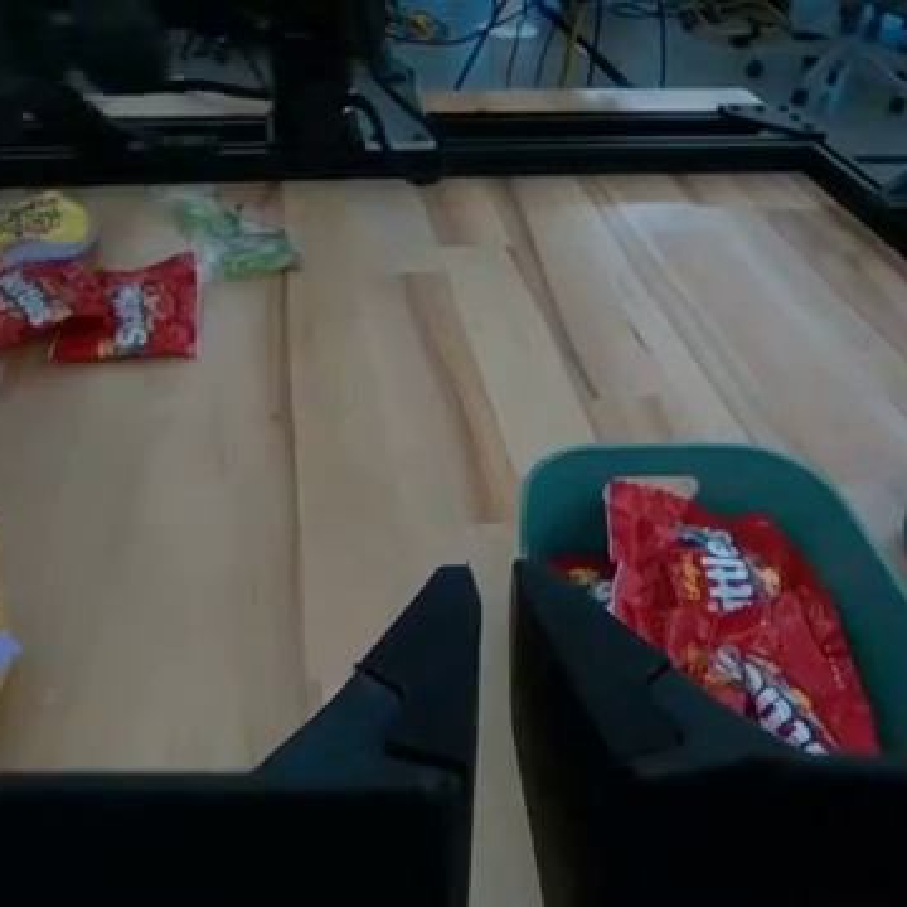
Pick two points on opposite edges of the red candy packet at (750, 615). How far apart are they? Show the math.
Physical size ≈ 9.9 cm
Edges: (605, 494), (874, 719)
Size in pixels = √((874 - 605)² + (719 - 494)²) = 351 px
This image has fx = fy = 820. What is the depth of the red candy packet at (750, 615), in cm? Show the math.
Distance = focal length · physical size / size in pixels = 820 · 9.9 / 351 = 23.1 cm
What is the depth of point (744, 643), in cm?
22.5
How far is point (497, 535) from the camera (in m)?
0.323
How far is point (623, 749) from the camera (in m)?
0.060
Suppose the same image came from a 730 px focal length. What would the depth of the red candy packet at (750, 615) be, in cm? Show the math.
Distance = focal length · physical size / size in pixels = 730 · 9.9 / 351 = 20.6 cm
